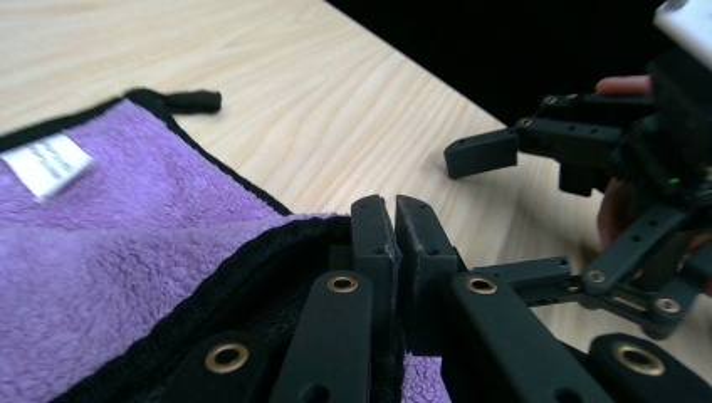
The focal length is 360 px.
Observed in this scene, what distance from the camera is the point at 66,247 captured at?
0.365ft

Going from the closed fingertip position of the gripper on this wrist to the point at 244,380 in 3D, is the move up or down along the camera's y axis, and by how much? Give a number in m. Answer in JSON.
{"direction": "down", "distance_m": 0.018}

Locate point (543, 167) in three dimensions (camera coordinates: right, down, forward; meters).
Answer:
(0.145, -0.026, 0.279)

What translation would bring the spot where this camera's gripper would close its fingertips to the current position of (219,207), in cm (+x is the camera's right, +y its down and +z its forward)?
(-6.3, -0.4, 2.7)

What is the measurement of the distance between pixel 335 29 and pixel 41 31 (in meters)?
0.19

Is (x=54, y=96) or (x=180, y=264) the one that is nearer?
(x=180, y=264)

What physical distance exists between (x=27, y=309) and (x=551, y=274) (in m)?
0.17

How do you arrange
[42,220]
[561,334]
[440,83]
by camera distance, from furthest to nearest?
[440,83], [561,334], [42,220]

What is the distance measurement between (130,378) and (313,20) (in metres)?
0.27

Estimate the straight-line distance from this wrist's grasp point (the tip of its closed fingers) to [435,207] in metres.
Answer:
0.10

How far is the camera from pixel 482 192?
0.23 m

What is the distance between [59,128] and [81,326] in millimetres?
79

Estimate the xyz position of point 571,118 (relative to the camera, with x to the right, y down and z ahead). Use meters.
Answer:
(0.119, -0.045, 0.198)

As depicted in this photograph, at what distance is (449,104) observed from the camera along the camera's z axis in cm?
28.4

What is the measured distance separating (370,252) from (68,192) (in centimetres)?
10.9

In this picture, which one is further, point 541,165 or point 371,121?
point 541,165

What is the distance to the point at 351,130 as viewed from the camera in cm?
21.6

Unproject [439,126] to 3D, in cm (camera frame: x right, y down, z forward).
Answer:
(6.0, -5.2, 25.7)

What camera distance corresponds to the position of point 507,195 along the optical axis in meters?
0.24

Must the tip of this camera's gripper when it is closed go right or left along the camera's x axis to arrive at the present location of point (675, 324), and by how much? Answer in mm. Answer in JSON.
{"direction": "right", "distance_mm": 98}

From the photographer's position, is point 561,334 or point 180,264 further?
point 561,334

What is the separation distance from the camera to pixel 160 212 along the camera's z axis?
0.424 ft

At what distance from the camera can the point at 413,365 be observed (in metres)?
0.12

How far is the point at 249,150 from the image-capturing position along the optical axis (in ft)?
0.57

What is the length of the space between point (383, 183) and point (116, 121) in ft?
0.41

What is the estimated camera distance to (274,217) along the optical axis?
0.15 meters

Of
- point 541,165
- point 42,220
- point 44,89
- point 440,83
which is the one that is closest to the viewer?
point 42,220
